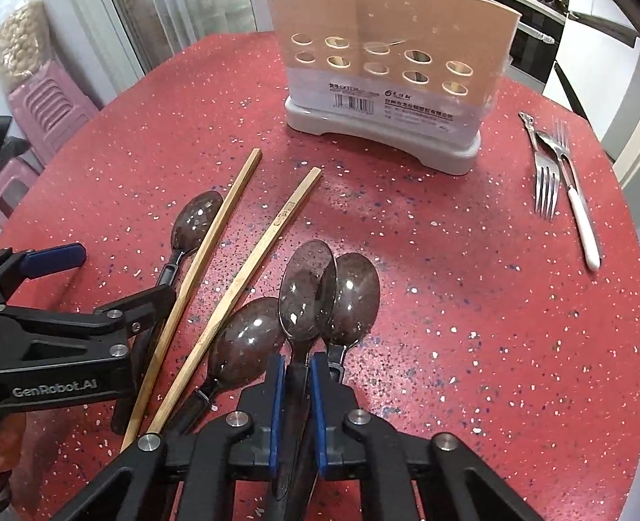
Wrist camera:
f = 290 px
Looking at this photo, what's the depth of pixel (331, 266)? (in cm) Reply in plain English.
The camera sees pixel (331, 266) at a depth of 14.9 centimetres.
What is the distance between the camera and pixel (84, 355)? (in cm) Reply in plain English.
The depth of pixel (84, 355) is 7.0 centimetres.
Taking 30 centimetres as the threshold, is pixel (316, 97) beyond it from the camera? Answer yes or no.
no
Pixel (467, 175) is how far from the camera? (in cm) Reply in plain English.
The camera is separated from pixel (467, 175) by 19.2 centimetres.
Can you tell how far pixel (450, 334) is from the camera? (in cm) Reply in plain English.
The camera is separated from pixel (450, 334) by 13.5 centimetres.
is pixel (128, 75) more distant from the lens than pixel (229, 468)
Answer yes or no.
yes
